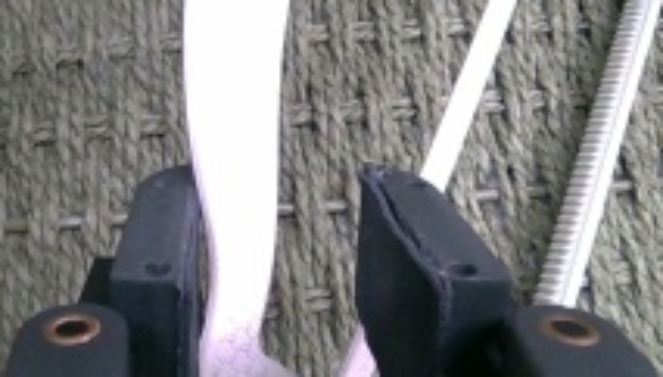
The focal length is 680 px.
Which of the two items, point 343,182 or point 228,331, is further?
point 343,182

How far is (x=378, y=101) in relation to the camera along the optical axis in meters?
0.179

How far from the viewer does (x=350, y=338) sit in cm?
16.2

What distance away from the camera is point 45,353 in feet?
0.201

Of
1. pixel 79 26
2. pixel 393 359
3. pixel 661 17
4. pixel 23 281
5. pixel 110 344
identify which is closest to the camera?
pixel 110 344

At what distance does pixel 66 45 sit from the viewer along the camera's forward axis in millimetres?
163

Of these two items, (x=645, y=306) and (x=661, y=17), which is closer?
(x=645, y=306)

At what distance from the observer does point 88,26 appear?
0.166 meters

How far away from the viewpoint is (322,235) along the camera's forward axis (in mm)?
166

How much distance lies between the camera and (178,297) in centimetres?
7.1

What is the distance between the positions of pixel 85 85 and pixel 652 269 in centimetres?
14.9

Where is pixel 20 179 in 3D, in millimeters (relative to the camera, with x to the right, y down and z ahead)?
(-74, -2, 151)

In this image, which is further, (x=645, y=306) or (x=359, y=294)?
(x=645, y=306)

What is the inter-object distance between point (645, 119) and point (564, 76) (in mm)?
24

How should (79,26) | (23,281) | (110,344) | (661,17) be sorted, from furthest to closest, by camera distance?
(661,17) > (79,26) > (23,281) > (110,344)

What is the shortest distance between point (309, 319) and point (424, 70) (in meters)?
0.073

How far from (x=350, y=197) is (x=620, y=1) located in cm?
10.2

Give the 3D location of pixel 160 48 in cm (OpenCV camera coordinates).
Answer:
(-4.4, -3.6, 16.9)

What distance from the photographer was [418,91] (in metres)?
0.183

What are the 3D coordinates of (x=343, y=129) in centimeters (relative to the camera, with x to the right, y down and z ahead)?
(0.3, -1.5, 17.5)

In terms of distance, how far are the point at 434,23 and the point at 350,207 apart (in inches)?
2.27

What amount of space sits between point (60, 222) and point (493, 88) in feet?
0.386

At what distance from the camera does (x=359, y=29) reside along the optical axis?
0.184 meters
